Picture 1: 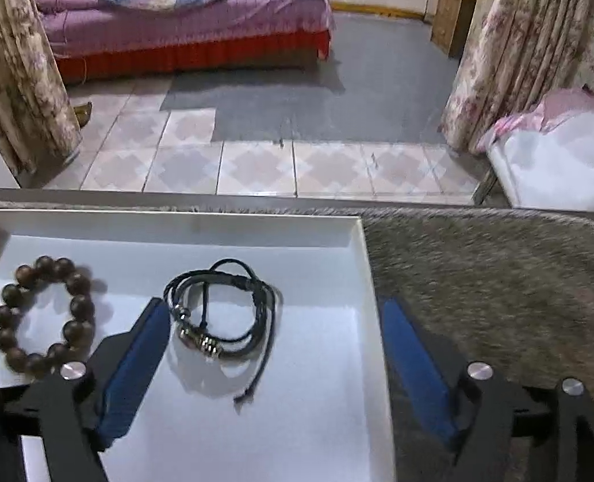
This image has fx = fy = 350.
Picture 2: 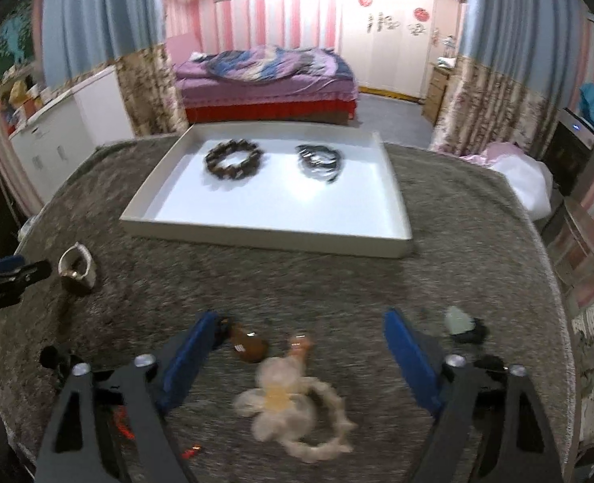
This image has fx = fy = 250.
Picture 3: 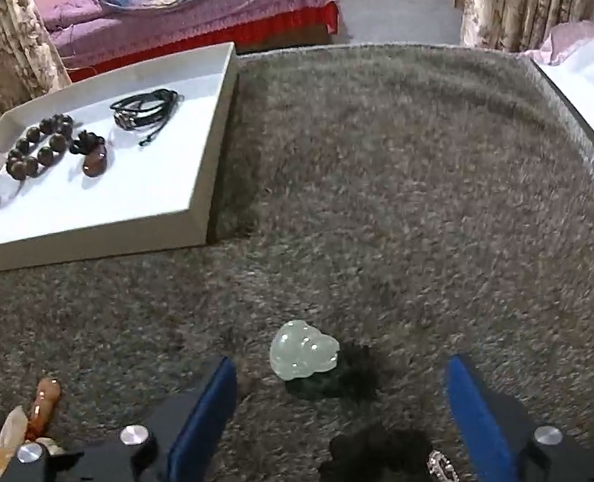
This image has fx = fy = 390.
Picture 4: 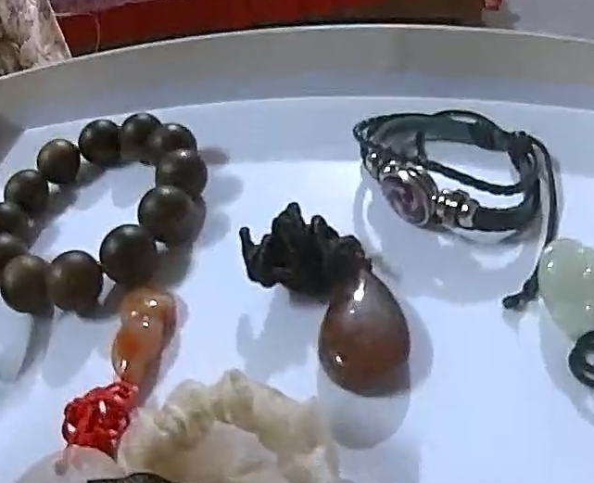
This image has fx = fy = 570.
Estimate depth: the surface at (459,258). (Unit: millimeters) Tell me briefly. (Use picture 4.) Around 173mm.
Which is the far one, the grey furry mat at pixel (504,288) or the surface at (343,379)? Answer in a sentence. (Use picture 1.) The grey furry mat at pixel (504,288) is the farther one.
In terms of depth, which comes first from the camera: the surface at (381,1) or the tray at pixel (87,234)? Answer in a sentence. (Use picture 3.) That would be the tray at pixel (87,234).
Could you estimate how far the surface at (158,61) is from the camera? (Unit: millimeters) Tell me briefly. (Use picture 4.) Close to 244mm.
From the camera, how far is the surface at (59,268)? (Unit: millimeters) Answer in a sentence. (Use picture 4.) I'd say 170mm.
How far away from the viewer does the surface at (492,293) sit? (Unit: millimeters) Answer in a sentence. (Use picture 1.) The surface at (492,293) sits about 247mm away.
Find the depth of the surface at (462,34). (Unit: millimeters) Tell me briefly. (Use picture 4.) Approximately 217mm.
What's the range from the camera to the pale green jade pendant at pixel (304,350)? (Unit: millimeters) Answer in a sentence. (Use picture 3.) The depth is 182mm.
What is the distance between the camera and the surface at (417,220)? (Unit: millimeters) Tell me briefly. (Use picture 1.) About 286mm.
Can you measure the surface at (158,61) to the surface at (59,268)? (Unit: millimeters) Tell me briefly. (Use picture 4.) Approximately 116mm.
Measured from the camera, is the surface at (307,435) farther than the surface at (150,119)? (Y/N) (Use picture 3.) N
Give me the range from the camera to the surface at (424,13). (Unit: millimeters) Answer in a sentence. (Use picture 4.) That's 1906mm.
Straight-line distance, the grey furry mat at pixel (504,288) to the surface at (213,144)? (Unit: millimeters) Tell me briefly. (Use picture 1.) Estimated: 1431mm.
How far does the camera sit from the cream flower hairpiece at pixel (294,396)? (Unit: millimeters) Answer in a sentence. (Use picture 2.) The depth is 147mm.
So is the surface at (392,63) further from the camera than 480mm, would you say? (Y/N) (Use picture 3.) N
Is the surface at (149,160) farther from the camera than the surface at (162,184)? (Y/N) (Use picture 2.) Y
